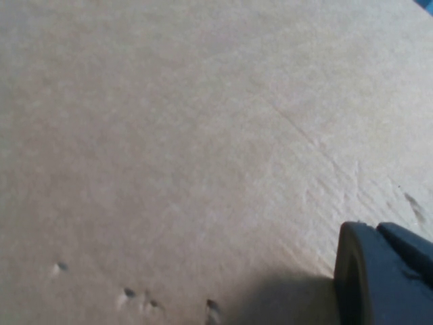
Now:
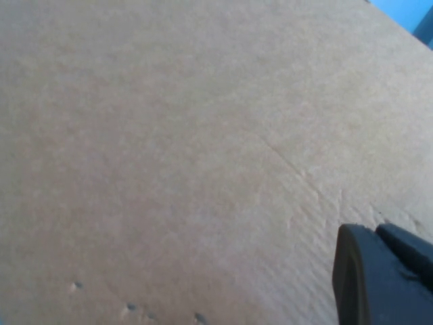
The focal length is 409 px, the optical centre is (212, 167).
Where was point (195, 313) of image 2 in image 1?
[207, 300]
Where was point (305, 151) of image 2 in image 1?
[316, 117]
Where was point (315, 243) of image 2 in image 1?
[335, 219]
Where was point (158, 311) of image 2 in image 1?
[162, 297]
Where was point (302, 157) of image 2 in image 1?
[314, 124]
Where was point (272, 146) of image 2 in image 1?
[281, 111]
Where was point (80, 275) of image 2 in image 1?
[64, 255]
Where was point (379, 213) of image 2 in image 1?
[398, 187]
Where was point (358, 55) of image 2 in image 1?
[363, 20]
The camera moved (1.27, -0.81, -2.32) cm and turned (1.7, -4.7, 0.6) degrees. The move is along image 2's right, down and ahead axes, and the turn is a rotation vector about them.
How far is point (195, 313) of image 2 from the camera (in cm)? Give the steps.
Match in image 1: (207, 300)
Lens distortion: small
With the camera's turn undone = (207, 300) rotated by (-1.7, 4.7, -0.6) degrees = (242, 314)
Shift in x = 242 - 195 = 47 px
Pixels from centre = 242 - 212 = 30 px
Depth = (focal length * move right - pixels from centre * move ahead) / shift = (409 * 1.27 - 30 * (-2.32)) / 47 = (519.43 - (-69.6)) / 47 = 589.03 / 47 = 12.5 cm
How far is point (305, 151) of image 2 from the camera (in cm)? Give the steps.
Match in image 1: (316, 117)
Lens distortion: small
With the camera's turn undone = (316, 117) rotated by (-1.7, 4.7, -0.6) degrees = (352, 127)
Shift in x = 352 - 305 = 47 px
Pixels from centre = 352 - 212 = 140 px
Depth = (focal length * move right - pixels from centre * move ahead) / shift = (409 * 1.27 - 140 * (-2.32)) / 47 = (519.43 - (-324.8)) / 47 = 844.23 / 47 = 18.0 cm
